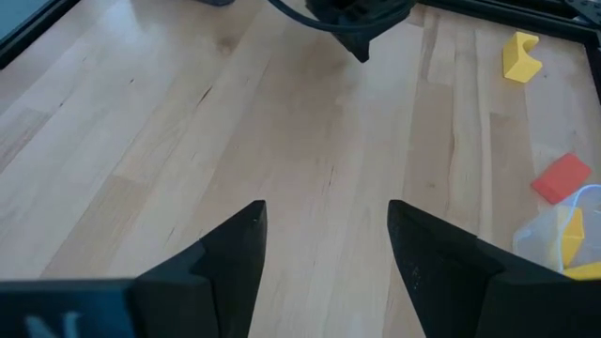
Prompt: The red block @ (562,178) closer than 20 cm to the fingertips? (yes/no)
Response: no

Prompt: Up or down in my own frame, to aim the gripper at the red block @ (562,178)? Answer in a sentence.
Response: In the gripper's frame, pointing straight at the red block @ (562,178) requires the gripper to move down.

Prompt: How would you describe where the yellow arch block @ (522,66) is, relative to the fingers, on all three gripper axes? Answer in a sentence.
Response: To bring the fingertips to the yellow arch block @ (522,66), the gripper must move 28.3 cm to the right, 4.4 cm up and 32.4 cm forward.

